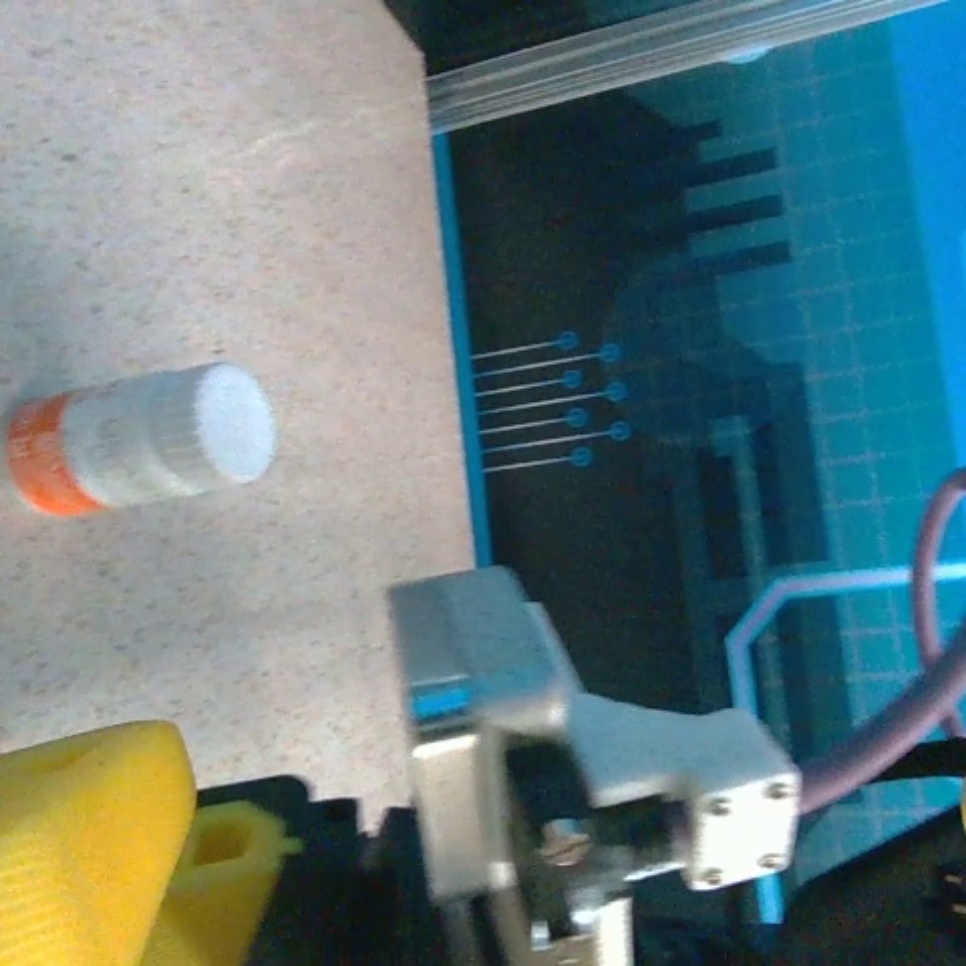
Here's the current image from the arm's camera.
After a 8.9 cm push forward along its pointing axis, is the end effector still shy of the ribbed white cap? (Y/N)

Y

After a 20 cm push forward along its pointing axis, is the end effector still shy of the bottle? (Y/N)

N

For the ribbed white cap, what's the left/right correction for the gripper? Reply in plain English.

The horizontal offset in the image from the tool tip to the ribbed white cap is 11.8 cm left.

